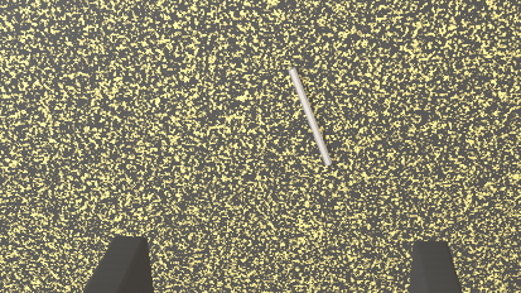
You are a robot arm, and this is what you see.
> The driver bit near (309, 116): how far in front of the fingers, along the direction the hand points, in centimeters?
Approx. 13.9 centimeters
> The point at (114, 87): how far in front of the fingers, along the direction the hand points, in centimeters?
Approx. 14.2 centimeters
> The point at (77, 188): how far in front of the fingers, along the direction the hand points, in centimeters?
Approx. 14.2 centimeters
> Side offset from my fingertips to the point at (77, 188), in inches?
Left by 4.3 inches
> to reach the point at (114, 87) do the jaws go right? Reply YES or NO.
NO
